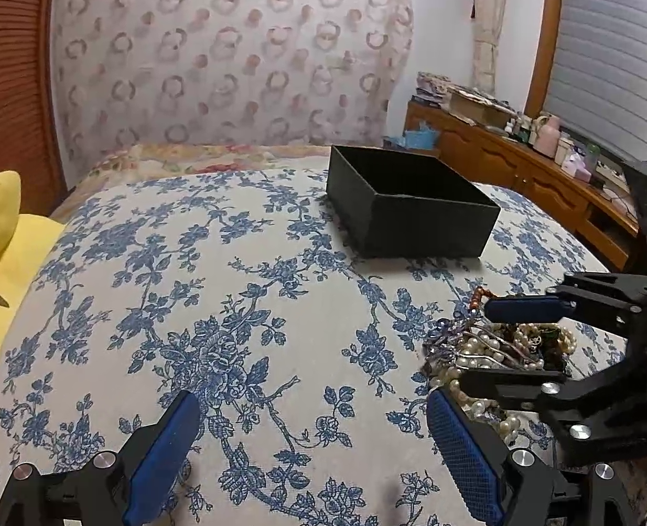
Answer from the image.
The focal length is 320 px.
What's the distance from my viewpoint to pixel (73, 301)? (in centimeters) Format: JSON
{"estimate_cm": 18.1}
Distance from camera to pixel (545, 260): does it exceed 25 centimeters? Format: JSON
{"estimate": true}
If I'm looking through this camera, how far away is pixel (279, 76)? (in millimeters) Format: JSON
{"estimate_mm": 1809}
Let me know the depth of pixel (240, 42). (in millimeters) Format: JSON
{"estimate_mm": 1600}
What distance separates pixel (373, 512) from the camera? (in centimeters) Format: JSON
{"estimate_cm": 10.7}
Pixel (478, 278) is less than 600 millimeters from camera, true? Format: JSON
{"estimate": true}
